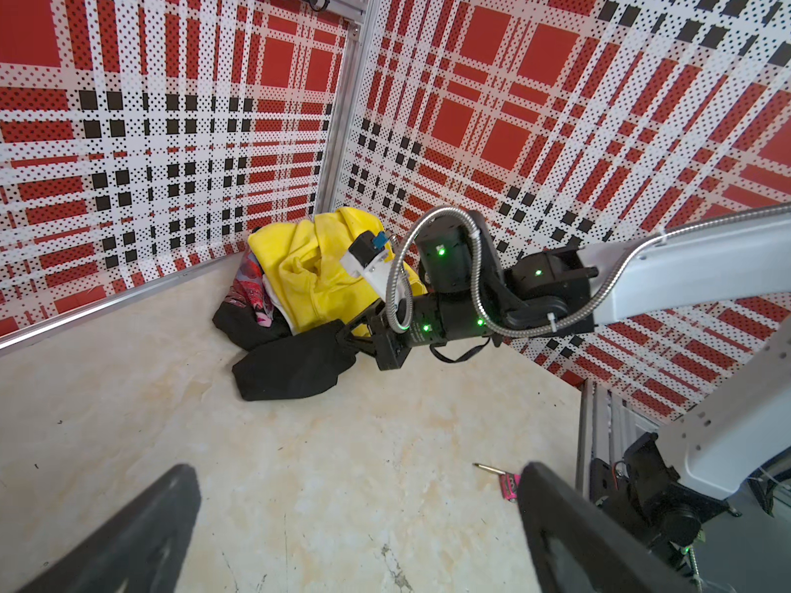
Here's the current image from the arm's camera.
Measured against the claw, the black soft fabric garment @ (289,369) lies left.
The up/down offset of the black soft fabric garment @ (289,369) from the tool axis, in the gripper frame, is 222mm down.
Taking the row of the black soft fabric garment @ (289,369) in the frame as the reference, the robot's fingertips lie below it.
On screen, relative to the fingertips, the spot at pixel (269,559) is lower.
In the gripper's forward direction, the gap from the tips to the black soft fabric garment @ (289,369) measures 326mm.
